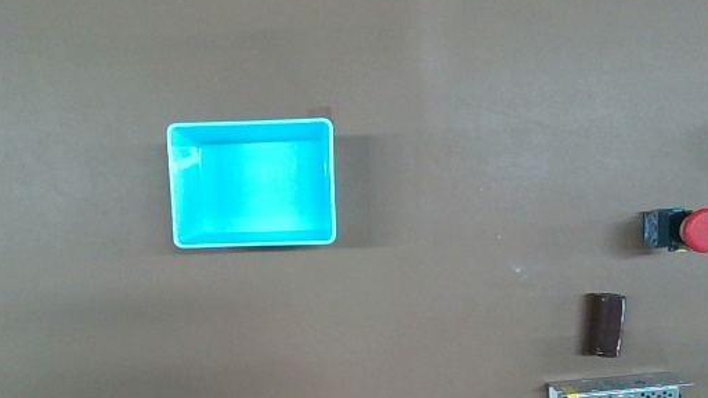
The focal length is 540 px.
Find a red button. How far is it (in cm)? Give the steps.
Location: (707, 227)
Edges: (704, 209), (704, 252)
Apparent size = 252 − 209 = 43 px
Actual size ≈ 3.7 cm
Distance = focal length × actual size / apparent size = 540 × 3.7 / 43 = 46.5 cm
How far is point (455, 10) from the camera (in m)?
0.510
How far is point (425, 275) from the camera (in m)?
0.541
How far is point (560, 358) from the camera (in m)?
0.549
